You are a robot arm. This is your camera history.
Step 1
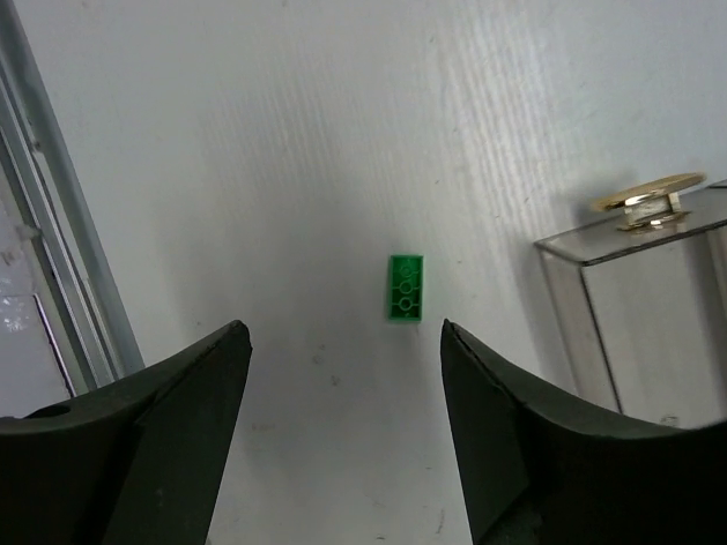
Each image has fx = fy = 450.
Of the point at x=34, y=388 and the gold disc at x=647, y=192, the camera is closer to the gold disc at x=647, y=192.
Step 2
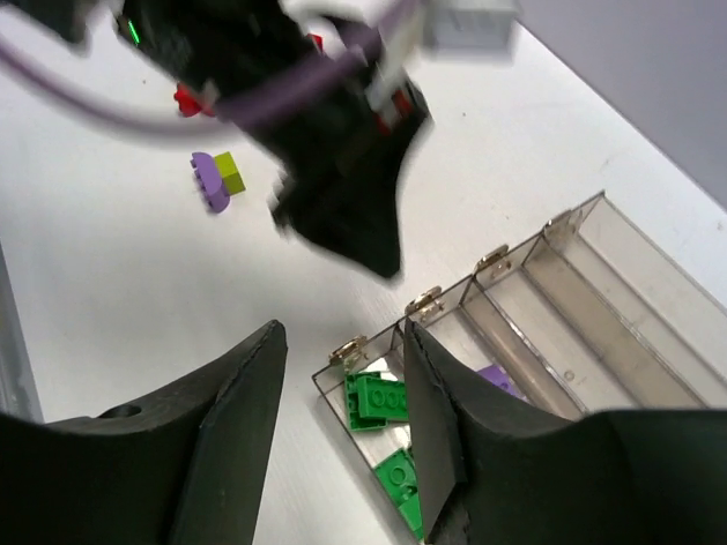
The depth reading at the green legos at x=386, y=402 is 36.2 centimetres.
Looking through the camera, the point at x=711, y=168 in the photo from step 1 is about 20.6 centimetres away.
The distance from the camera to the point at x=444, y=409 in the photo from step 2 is 8.1 centimetres.
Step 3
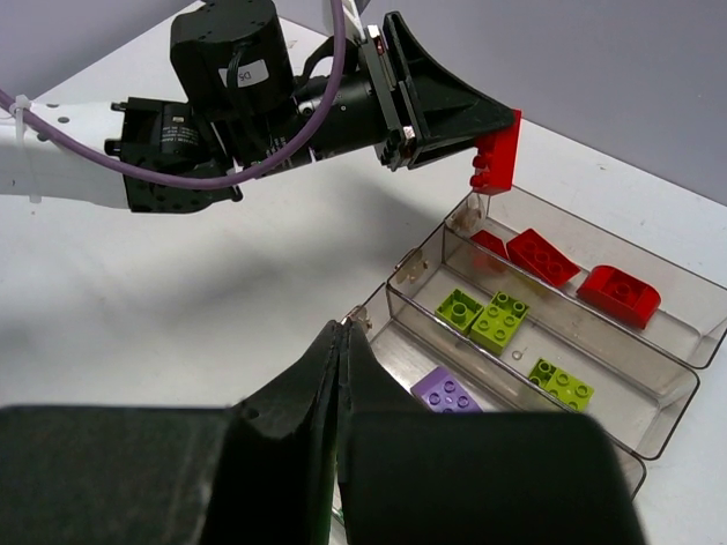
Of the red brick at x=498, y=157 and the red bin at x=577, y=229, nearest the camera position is the red brick.
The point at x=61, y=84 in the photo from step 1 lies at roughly 23.5 centimetres from the camera.
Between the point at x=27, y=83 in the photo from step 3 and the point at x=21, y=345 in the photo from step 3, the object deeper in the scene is the point at x=27, y=83 in the photo from step 3.
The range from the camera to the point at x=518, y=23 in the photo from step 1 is 20.5 centimetres.
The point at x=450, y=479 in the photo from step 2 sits 7.5 centimetres from the camera.
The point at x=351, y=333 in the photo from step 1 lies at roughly 24.0 centimetres from the camera.
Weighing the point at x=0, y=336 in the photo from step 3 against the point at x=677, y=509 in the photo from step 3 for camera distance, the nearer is the point at x=677, y=509 in the photo from step 3.
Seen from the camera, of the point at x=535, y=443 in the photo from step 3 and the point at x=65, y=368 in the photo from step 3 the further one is the point at x=65, y=368 in the photo from step 3.
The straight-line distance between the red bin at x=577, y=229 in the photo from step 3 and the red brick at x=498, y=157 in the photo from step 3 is 11.9 centimetres.
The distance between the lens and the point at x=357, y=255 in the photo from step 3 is 48.1 centimetres.
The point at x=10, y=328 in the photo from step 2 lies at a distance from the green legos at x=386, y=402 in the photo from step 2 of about 37.2 centimetres.
